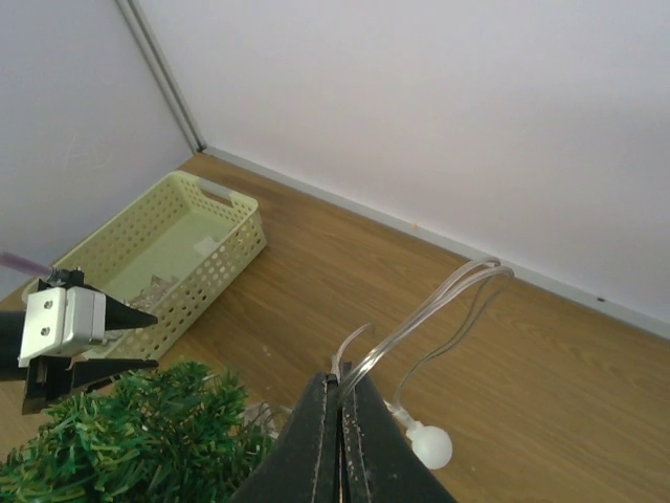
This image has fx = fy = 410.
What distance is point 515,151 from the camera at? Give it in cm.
45 cm
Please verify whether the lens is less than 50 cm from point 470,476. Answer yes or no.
yes
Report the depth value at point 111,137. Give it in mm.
777 mm
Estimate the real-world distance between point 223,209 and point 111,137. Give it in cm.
31 cm
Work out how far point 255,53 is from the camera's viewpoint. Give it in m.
0.60 m
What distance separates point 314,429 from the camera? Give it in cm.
6 cm
